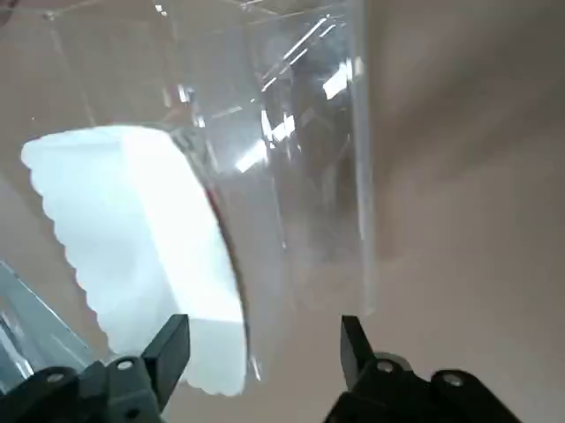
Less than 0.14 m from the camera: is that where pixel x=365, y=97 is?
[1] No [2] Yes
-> [1] No
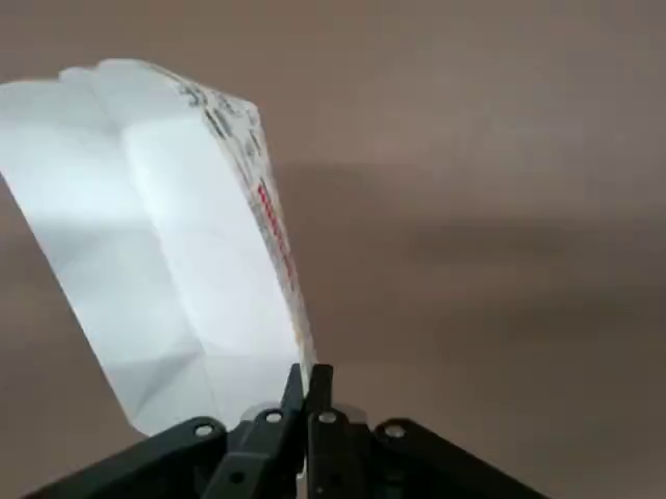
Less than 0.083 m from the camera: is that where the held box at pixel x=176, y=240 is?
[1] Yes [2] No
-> [2] No
